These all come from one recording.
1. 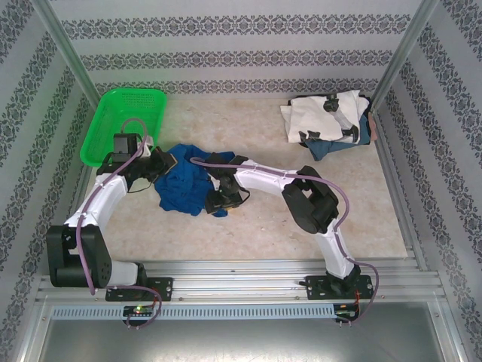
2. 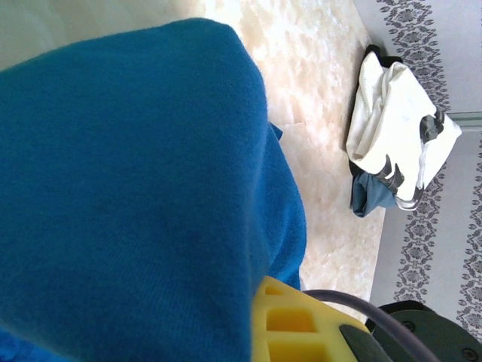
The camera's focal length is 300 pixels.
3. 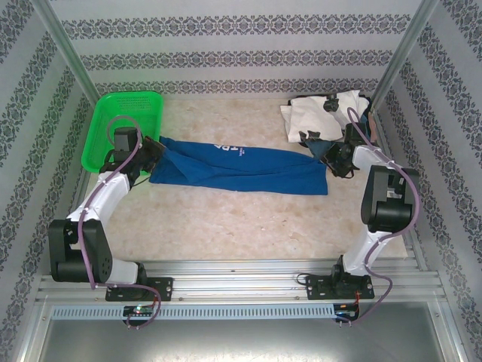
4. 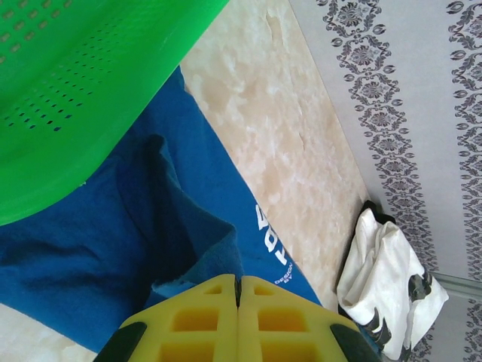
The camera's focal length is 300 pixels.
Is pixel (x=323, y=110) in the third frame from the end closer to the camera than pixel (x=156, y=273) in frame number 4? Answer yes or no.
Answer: no
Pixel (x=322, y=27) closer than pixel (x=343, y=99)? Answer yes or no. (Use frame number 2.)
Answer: yes
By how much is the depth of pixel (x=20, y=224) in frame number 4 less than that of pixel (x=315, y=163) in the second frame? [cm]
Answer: 27.7 cm
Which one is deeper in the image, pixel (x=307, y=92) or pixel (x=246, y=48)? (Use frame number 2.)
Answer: pixel (x=307, y=92)
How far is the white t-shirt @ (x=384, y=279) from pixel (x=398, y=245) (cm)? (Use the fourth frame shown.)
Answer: ~7.9 cm
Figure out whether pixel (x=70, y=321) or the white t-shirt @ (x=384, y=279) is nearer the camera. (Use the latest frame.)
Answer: pixel (x=70, y=321)
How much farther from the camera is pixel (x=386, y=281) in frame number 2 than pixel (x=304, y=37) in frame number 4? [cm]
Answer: 35.8 cm
